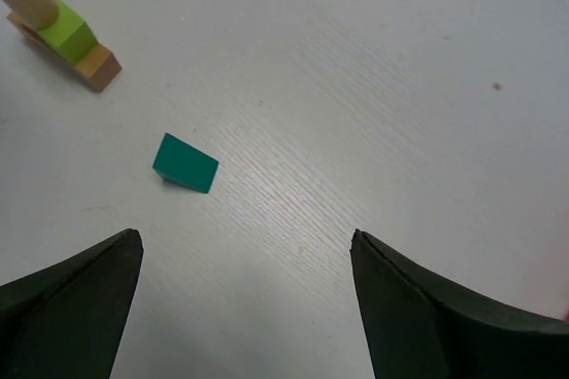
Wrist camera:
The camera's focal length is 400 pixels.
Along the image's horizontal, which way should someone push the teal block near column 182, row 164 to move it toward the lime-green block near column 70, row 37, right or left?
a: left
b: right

a

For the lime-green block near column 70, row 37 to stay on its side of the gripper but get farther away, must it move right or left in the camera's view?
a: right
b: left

b

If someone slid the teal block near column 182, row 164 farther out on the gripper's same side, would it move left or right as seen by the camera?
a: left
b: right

a

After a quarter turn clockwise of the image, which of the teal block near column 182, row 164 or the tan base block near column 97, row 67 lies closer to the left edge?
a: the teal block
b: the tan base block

a

